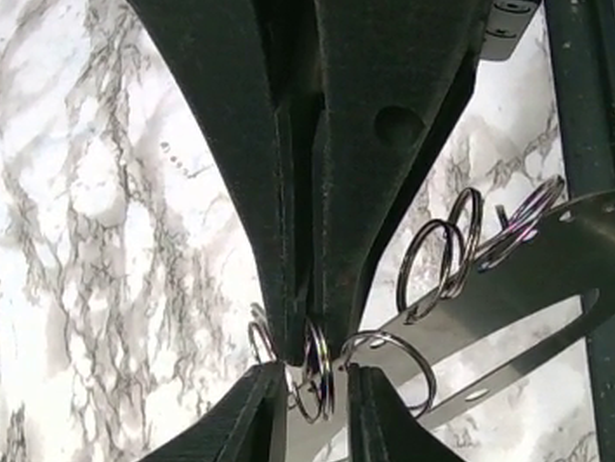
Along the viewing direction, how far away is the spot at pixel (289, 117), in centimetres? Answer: 11.0
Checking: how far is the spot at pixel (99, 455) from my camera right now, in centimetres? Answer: 43.9
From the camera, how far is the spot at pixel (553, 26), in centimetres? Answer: 43.6
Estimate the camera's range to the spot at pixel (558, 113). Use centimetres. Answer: 41.1
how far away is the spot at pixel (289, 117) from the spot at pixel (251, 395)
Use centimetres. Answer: 5.1
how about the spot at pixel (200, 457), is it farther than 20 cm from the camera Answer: no
